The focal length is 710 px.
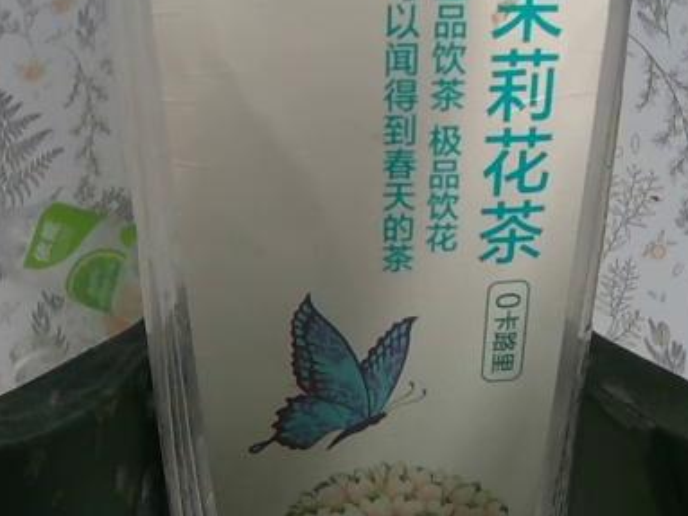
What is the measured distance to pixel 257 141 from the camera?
6.8cm

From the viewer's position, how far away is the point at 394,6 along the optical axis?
6.3cm

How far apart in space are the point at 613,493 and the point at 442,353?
0.027m

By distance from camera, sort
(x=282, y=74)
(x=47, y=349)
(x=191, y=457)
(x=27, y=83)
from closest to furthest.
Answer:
1. (x=282, y=74)
2. (x=191, y=457)
3. (x=47, y=349)
4. (x=27, y=83)

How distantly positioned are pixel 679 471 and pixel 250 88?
5.5 cm

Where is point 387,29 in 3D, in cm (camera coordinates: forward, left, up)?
(6.3, -0.4, 2.1)

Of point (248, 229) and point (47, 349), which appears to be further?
point (47, 349)

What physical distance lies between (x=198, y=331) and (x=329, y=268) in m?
0.019

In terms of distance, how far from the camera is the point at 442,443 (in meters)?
0.087

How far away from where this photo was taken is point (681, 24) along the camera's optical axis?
1.332 feet

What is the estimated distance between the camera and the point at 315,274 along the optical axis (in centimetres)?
7.4

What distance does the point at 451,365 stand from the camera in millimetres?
80

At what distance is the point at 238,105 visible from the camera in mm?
67

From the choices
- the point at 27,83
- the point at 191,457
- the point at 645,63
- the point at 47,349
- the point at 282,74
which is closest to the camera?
the point at 282,74

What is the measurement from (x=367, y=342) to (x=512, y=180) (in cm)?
2.5

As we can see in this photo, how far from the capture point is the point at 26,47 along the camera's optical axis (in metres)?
0.546

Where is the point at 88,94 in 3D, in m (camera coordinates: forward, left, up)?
(0.523, 0.191, 0.123)

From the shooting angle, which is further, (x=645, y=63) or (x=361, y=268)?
(x=645, y=63)

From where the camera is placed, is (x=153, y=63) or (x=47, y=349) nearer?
(x=153, y=63)

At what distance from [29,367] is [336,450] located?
47.7cm

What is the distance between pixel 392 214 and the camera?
2.76 inches

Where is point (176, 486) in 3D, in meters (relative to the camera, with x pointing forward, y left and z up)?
(0.097, 0.022, -0.030)
